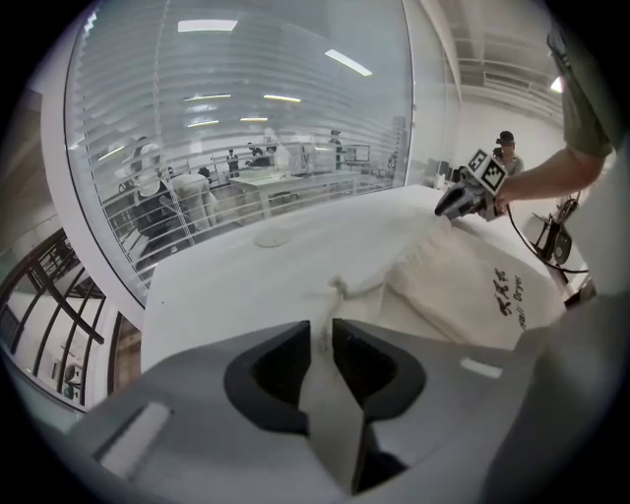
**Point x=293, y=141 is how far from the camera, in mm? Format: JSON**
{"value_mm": 272}

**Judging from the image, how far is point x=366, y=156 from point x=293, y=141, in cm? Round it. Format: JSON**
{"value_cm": 28}

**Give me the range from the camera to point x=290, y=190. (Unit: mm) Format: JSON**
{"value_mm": 305}

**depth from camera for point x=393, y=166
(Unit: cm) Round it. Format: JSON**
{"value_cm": 57}

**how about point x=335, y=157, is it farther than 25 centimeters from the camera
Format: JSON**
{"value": true}

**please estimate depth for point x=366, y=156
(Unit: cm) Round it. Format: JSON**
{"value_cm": 43}

